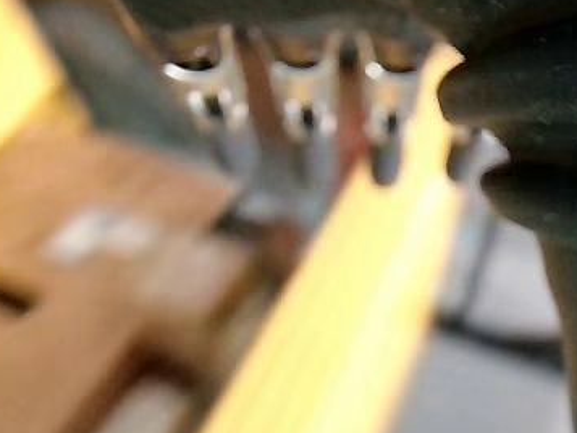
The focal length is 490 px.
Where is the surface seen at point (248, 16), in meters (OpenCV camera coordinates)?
(-0.008, -0.040, 0.107)

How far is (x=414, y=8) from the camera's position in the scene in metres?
0.083

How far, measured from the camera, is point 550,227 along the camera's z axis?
7.0cm

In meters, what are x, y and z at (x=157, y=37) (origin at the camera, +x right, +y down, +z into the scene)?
(-0.029, -0.040, 0.122)

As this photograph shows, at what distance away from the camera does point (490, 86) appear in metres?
0.070

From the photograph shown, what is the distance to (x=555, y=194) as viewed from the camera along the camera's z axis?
0.223 feet

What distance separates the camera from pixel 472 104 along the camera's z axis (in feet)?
0.245

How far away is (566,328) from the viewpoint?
8.6cm

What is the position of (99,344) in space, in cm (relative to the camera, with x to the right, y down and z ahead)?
(-16.5, 11.4, 43.4)

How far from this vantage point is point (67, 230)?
1.702ft

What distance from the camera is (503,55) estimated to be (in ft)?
0.221

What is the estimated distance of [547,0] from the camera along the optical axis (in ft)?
0.204
